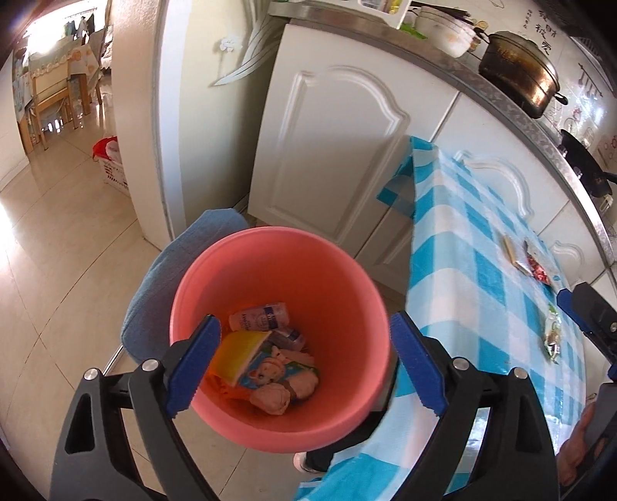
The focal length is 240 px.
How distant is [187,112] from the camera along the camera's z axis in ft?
1.323

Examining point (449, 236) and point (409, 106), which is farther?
point (409, 106)

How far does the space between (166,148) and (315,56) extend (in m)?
0.372

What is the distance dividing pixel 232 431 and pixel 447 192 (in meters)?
0.361

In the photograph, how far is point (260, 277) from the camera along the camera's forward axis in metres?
0.315

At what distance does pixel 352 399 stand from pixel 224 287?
20.2 centimetres

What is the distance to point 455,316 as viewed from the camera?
0.494ft

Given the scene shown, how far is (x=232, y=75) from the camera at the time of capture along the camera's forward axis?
17.20 inches

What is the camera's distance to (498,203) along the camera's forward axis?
1.216 feet

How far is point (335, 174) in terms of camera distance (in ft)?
1.917

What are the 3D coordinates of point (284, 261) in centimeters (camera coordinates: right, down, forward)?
(-2.6, 1.3, 29.2)

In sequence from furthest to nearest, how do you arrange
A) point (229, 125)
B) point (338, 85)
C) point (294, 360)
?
point (229, 125) > point (338, 85) > point (294, 360)

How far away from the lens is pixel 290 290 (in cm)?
33.3

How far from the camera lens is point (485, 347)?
0.460ft

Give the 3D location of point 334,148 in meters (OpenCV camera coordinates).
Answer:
(0.073, -0.250, 0.535)

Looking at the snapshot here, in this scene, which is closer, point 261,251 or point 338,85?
point 261,251

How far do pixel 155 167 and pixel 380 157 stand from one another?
50.1cm

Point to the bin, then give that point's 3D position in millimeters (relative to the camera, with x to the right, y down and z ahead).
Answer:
(278, 269), at (-35, 24, 304)
